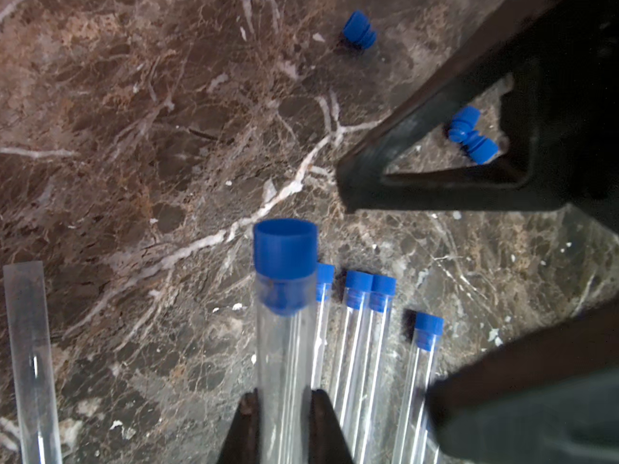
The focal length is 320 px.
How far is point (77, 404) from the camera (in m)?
0.159
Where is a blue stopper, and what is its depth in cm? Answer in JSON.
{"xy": [359, 34], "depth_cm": 20.9}
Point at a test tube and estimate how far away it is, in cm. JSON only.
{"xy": [280, 450], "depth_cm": 7.1}
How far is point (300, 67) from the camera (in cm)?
20.8
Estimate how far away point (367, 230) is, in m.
0.207
